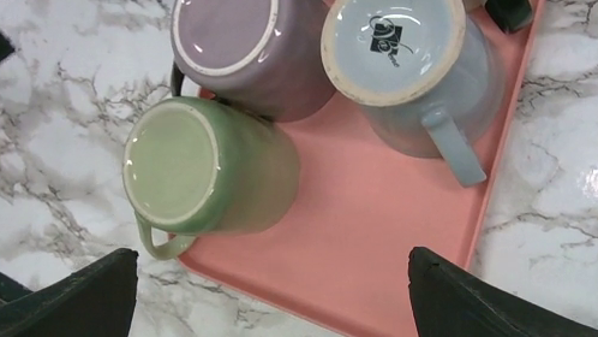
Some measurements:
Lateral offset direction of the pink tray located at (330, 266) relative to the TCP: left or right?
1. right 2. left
1
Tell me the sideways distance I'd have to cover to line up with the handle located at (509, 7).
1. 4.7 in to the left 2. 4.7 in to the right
2
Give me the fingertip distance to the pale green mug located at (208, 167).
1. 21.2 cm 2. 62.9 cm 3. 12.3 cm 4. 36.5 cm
3
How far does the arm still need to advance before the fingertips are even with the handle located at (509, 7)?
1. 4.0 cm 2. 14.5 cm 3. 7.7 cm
2
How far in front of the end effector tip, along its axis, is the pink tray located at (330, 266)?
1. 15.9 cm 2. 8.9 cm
2
